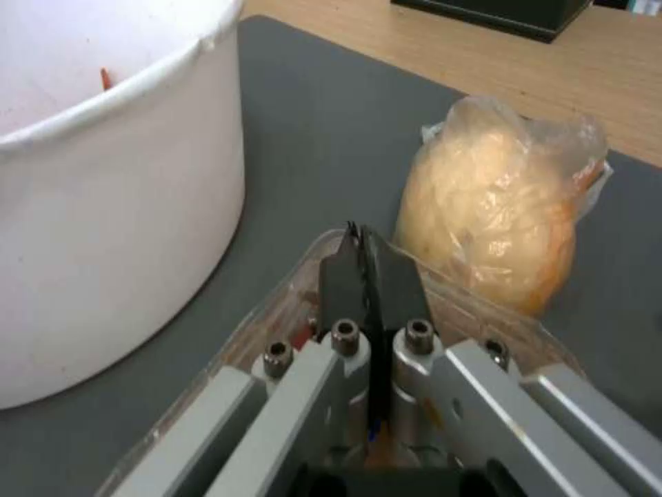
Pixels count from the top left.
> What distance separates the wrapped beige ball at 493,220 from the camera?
approx. 12.6cm
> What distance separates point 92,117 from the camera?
approx. 9.5cm
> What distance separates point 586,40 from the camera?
approx. 32.0cm
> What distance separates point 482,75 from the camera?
approx. 29.4cm
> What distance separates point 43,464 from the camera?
approx. 13.7cm
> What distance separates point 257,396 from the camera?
approx. 7.7cm
